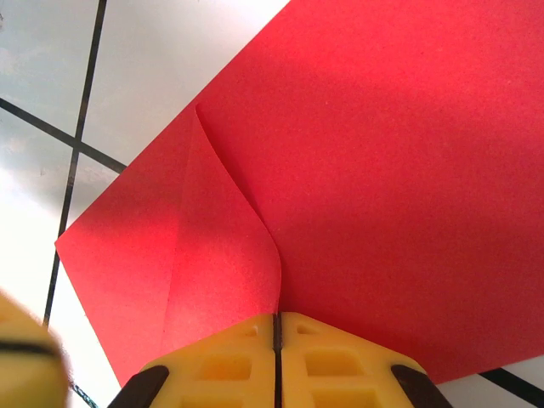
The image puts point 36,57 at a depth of 13 cm.
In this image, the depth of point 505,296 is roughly 7 cm.
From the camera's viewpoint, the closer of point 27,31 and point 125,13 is point 125,13.
